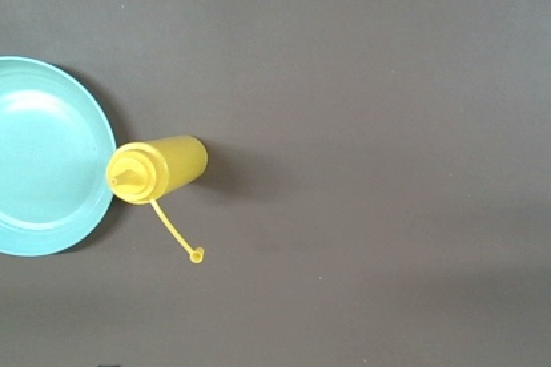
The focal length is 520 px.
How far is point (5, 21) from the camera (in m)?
0.510
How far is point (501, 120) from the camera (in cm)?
51.5
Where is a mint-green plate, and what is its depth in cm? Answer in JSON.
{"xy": [17, 144], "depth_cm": 52.5}
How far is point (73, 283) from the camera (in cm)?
55.7
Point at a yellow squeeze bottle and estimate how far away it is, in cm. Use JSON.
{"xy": [147, 168], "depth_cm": 38.2}
